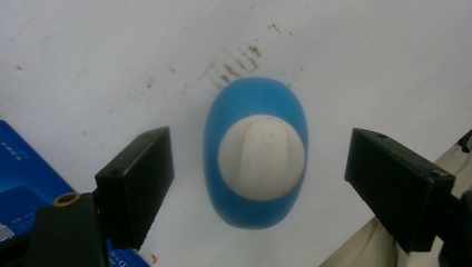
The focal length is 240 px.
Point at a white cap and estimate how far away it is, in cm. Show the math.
Location: (261, 152)
Edges: (218, 157), (304, 157)
Size in the image = 304 - 218 = 86 px
Real size ~ 3.1 cm
Distance = focal length * real size / size in the image = 240 * 3.1 / 86 = 8.7 cm
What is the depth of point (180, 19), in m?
0.267
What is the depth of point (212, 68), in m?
0.271
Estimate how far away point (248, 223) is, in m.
0.121
